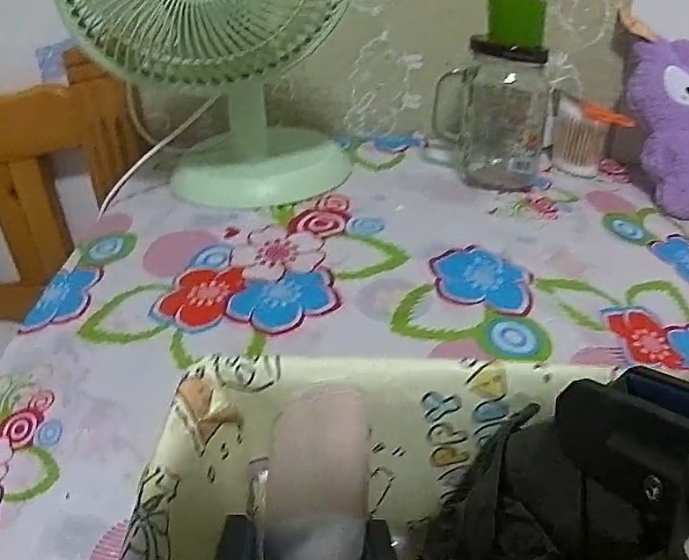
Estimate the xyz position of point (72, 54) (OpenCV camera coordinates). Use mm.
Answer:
(-287, -266, 511)

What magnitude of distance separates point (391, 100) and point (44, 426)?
0.49 metres

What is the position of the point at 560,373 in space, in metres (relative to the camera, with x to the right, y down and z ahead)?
(0.065, 0.026, 0.153)

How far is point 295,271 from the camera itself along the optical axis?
14.70 inches

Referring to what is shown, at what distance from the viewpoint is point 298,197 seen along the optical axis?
465mm

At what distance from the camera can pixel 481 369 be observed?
153 millimetres

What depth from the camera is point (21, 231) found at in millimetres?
633

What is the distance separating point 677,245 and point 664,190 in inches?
3.24

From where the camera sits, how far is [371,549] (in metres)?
0.10

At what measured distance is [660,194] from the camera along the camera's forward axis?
0.49 meters

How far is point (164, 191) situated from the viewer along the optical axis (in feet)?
1.63

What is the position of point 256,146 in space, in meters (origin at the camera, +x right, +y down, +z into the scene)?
(-0.079, -0.126, 0.492)

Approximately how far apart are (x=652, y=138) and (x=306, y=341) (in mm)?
438

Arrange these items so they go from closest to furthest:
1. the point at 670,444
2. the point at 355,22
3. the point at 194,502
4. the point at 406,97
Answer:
1. the point at 670,444
2. the point at 194,502
3. the point at 355,22
4. the point at 406,97

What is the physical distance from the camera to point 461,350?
12.06 inches

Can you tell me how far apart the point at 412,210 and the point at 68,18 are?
0.31 meters

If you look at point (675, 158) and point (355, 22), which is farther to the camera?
point (355, 22)

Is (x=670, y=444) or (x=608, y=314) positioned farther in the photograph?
(x=608, y=314)

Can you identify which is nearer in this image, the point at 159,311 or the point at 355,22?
the point at 159,311

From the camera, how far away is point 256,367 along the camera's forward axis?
0.15 metres

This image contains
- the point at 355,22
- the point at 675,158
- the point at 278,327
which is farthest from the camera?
the point at 355,22

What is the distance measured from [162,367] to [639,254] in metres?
0.38

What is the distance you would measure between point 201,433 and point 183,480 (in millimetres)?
16
